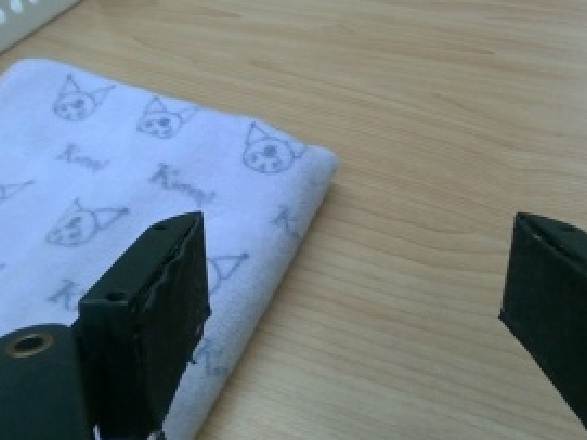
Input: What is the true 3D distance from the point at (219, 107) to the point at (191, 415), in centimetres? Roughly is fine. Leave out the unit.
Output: 17
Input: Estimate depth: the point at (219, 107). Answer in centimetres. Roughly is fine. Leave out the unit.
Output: 27
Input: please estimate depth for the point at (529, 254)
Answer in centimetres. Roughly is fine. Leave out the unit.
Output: 9
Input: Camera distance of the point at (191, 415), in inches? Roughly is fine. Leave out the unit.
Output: 6
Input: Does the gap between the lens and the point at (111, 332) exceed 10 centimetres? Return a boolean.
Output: false
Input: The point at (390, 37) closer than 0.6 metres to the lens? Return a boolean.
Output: true
